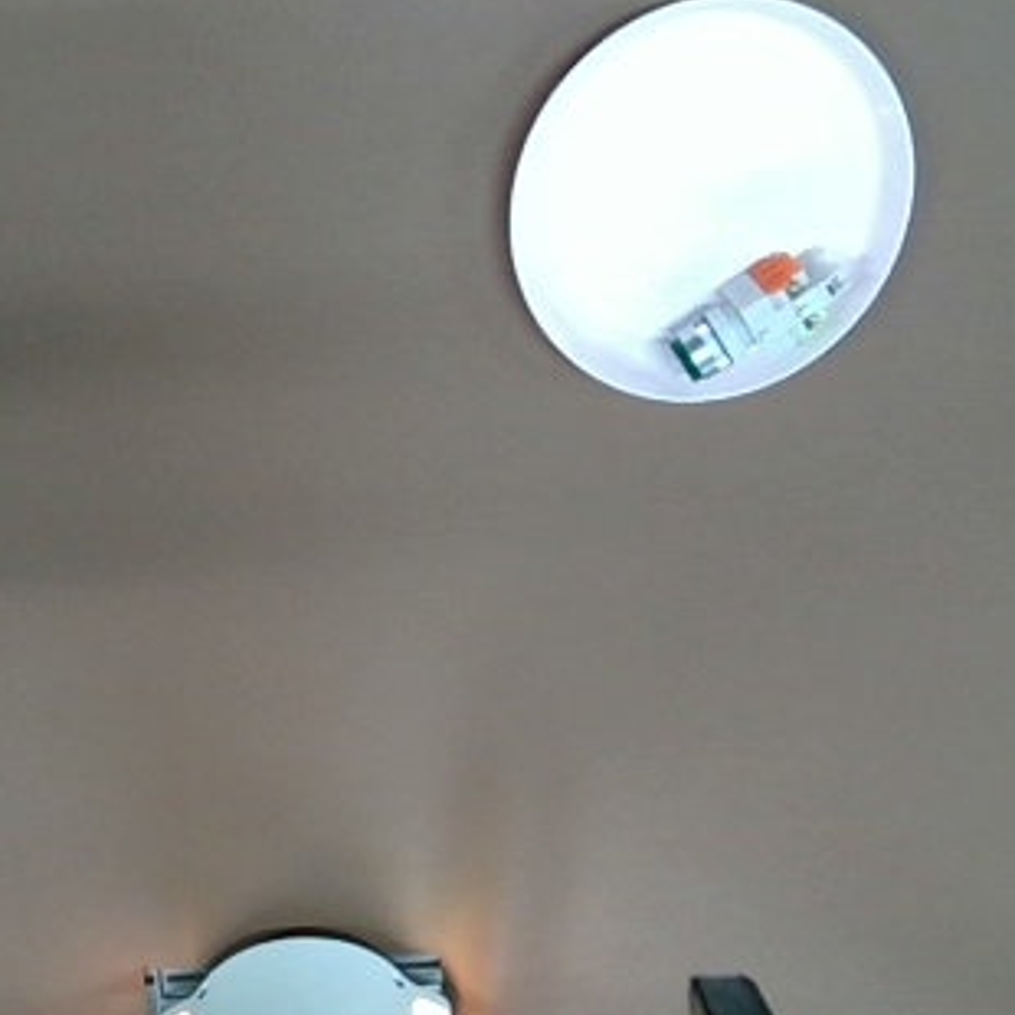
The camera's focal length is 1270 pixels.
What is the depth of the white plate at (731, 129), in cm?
59.2
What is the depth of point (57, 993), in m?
0.803
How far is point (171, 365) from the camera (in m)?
0.608
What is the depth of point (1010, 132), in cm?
57.9
